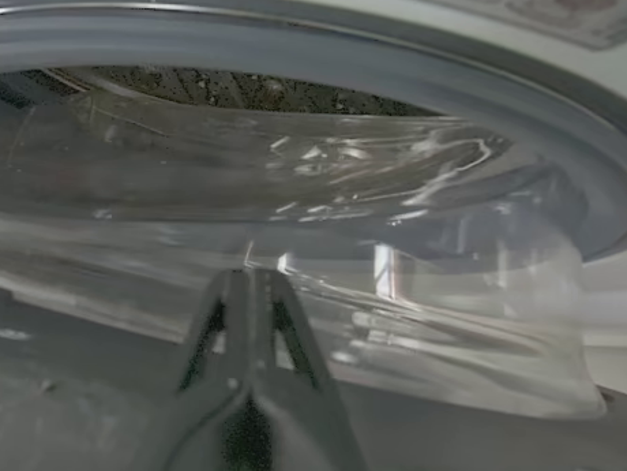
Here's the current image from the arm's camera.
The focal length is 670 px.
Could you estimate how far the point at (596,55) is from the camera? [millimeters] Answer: Close to 168 mm.
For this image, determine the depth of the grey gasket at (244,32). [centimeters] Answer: Close to 17.3 cm.
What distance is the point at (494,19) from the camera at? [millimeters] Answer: Looks like 158 mm.
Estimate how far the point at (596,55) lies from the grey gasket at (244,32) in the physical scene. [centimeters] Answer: Straight line: 8.5 cm.
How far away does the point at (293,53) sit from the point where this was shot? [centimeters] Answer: Around 17.9 cm.
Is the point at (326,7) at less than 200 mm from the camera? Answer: Yes
